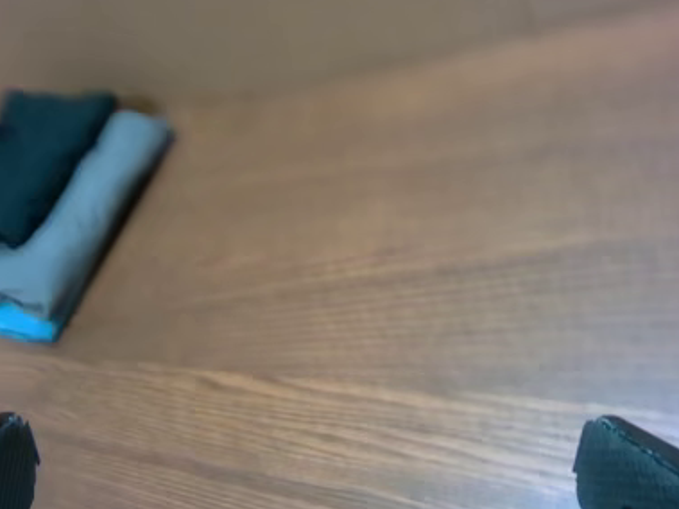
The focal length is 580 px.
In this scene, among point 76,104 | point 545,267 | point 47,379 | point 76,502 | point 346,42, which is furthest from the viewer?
point 76,104

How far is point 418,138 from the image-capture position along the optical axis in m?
0.55

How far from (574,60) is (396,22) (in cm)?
17.7

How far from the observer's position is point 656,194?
1.368 feet

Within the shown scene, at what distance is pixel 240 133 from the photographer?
68.6 cm

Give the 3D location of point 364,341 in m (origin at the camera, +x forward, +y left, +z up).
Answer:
(0.444, -0.018, -0.065)

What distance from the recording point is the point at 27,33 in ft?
2.34

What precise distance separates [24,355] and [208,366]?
25.5cm

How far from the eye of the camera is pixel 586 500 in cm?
9.8

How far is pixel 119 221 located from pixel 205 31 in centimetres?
24.6

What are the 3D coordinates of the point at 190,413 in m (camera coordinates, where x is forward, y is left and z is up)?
(0.472, 0.122, -0.129)

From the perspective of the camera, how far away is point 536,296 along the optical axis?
0.41 meters

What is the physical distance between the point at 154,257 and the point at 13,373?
19.2cm

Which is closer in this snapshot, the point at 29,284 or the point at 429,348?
the point at 429,348

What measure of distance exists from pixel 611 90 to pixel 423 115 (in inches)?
6.47

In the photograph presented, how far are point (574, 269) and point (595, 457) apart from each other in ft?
1.11

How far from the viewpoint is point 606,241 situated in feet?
1.35

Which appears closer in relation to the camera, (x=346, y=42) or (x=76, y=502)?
(x=76, y=502)

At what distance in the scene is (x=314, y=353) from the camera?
456 mm

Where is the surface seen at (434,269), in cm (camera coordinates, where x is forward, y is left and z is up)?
(45.7, -7.3, -1.1)

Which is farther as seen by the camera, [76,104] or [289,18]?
[76,104]

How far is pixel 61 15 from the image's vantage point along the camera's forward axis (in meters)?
0.67

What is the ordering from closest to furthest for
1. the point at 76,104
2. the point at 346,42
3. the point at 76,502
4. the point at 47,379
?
the point at 76,502 → the point at 47,379 → the point at 346,42 → the point at 76,104
